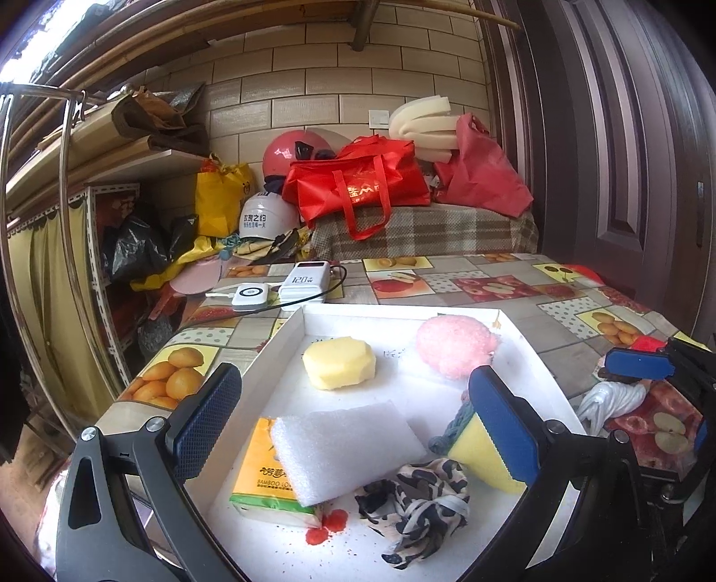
What's the z-distance of the yellow tissue pack located at x=264, y=475 from the camera?
Answer:
roughly 0.129 meters
What is the distance between the white foam sheet located at x=347, y=450 and the spot at pixel x=466, y=271, measured point to point?
Answer:
roughly 0.536 meters
In three-dimensional space, how far apart are the spot at pixel x=269, y=522 and the yellow tissue pack located at x=264, y=475?
Answer:
roughly 0.033 meters
Let me know the depth of the white foam sheet located at x=347, y=450.
Answer:
roughly 0.134 meters
